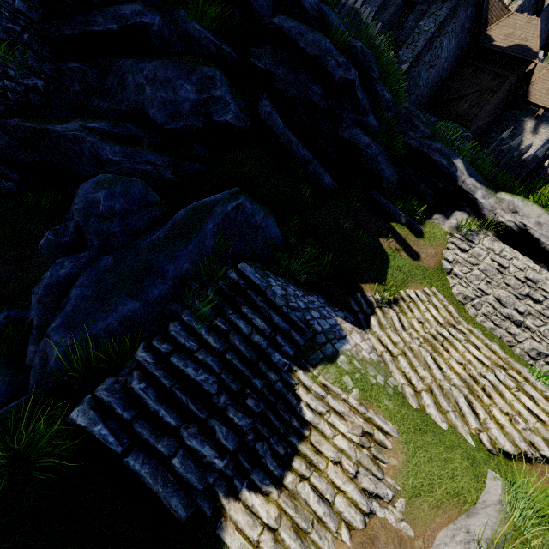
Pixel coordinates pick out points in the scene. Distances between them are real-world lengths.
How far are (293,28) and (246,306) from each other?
318 inches

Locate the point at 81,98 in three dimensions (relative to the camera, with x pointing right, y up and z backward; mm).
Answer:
(-5459, 4997, -7781)

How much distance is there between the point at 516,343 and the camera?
9.42 meters

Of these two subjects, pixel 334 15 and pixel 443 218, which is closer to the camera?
pixel 334 15

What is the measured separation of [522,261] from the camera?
31.3 ft

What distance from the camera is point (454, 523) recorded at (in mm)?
4219

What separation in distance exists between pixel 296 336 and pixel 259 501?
9.21ft

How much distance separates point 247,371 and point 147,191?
4233mm

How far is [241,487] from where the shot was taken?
418 centimetres

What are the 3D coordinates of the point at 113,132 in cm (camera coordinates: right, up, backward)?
(-434, 383, -740)

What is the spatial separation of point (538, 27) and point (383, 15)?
8161 mm

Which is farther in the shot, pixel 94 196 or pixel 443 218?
pixel 443 218

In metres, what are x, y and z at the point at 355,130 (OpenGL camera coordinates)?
(2.68, 4.75, -9.07)

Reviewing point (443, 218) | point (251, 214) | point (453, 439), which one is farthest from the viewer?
point (443, 218)

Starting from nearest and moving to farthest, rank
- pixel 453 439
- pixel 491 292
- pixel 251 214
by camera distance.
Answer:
1. pixel 453 439
2. pixel 251 214
3. pixel 491 292

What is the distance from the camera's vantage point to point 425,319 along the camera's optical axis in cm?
875

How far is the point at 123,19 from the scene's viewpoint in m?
6.89

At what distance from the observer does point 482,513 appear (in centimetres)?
415

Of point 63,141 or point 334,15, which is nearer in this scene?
point 63,141

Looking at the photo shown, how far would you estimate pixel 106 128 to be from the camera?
733 centimetres

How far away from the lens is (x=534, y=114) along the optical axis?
631 inches

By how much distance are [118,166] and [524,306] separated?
1348 centimetres

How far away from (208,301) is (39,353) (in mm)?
2775
